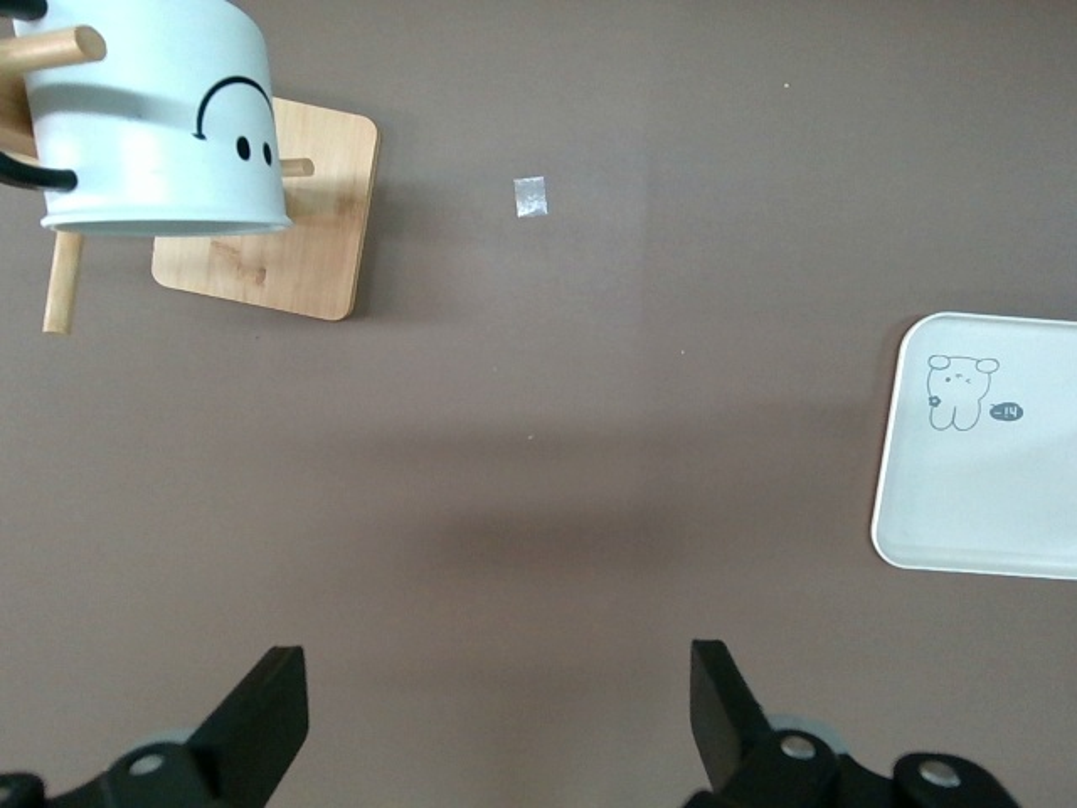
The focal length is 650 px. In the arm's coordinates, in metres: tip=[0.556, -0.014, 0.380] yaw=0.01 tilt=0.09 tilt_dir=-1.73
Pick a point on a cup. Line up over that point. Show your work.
Cup: pixel (160, 127)
Spot straight below the gripper: (538, 403)
Gap right in the picture ≈ -0.129 m
Gap up in the picture ≈ 0.154 m
Picture right, in the arm's axes = (cos(yaw), sin(yaw)) = (cos(0.01), sin(0.01)) = (1.000, 0.010)
Picture up, in the arm's axes = (-sin(yaw), cos(yaw)) = (-0.010, 1.000)
Move = gap right · picture right + gap up · picture up = -0.129 · (1.000, 0.010) + 0.154 · (-0.010, 1.000) = (-0.131, 0.153) m
New position = tip + move = (0.556, -0.014) + (-0.131, 0.153) = (0.425, 0.139) m
Distance to move = √((-0.131)² + 0.153²) = 0.201 m
Lined up before the move (within 0.02 m)? 0.201 ≥ 0.02, so no
